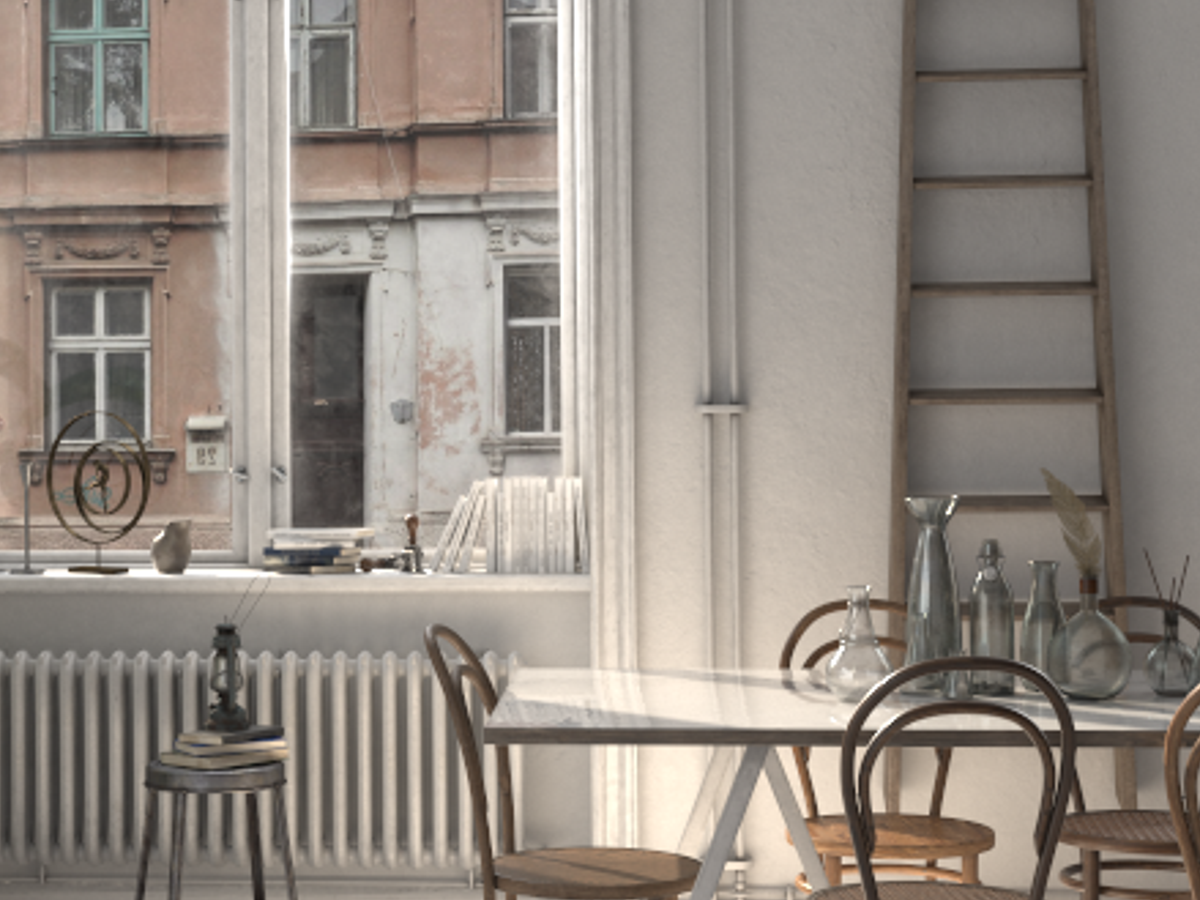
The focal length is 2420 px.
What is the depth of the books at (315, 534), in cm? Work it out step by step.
Endpoints: (267, 535), (375, 535)
True size ≈ 28.4 cm
Size in the image = 375 − 267 = 108 px
Depth = focal length × true size ÷ size in the image = 2420 × 28.4 ÷ 108 = 636.4 cm
